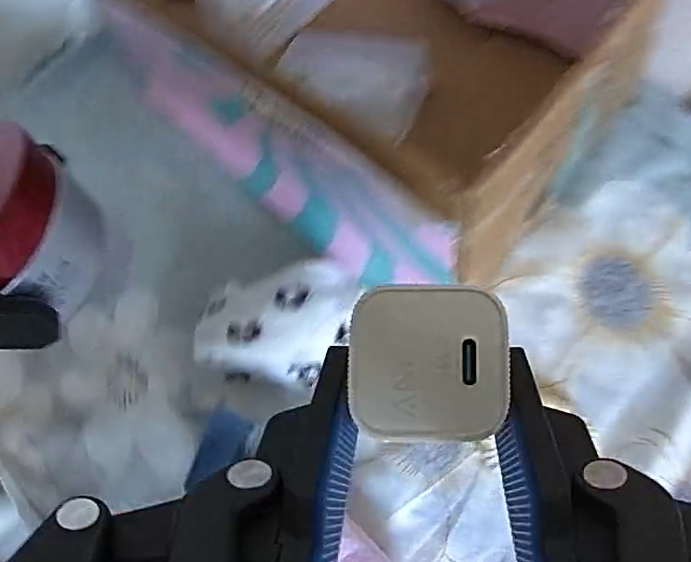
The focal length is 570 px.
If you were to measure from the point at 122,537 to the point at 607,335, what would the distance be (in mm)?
201

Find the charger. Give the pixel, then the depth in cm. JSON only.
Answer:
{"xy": [427, 363], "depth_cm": 9.9}

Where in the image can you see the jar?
(10, 219)

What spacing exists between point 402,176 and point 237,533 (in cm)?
11.7

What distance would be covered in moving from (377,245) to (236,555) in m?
0.16

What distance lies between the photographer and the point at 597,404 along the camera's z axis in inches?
8.08

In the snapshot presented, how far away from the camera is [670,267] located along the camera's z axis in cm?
22.3

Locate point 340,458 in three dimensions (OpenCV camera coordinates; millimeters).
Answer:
(-1, 30, 94)

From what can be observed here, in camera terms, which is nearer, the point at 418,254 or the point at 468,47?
the point at 418,254

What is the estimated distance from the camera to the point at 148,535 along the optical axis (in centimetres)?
7.6

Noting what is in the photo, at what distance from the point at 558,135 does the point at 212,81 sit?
13.7 centimetres

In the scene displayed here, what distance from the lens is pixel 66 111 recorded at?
1.064ft

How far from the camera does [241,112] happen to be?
219 mm

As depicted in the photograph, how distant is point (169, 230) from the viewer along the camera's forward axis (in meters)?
0.29

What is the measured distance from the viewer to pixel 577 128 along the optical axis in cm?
20.3

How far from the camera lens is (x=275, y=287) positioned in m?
0.23

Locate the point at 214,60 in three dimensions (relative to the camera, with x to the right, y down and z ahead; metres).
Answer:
(-0.051, -0.081, 0.200)

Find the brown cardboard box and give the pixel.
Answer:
[384, 23]

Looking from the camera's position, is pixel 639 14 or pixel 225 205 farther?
pixel 225 205

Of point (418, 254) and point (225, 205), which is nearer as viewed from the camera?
point (418, 254)
